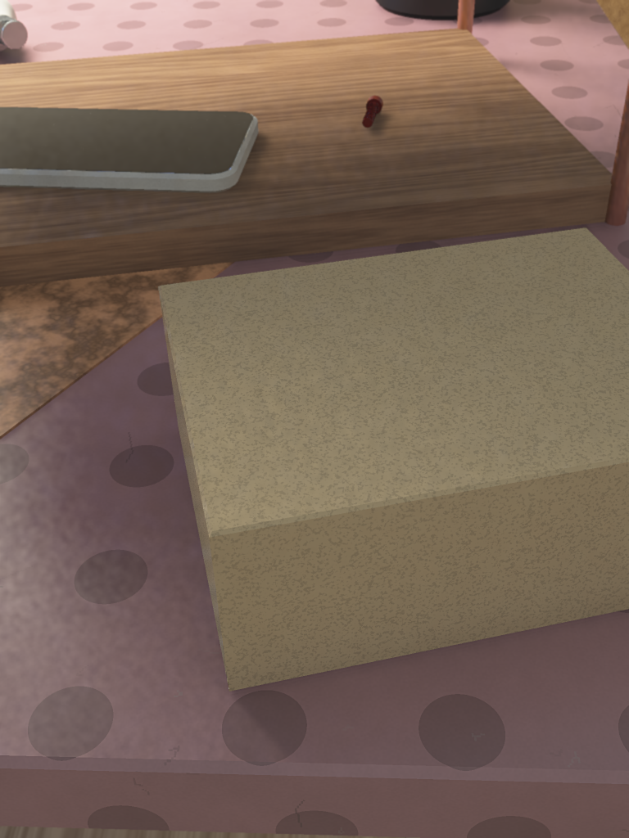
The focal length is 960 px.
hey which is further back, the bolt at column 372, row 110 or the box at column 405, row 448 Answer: The bolt.
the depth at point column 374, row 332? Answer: About 250 millimeters.
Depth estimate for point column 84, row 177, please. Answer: About 399 millimeters.
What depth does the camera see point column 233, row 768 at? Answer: About 213 millimeters.
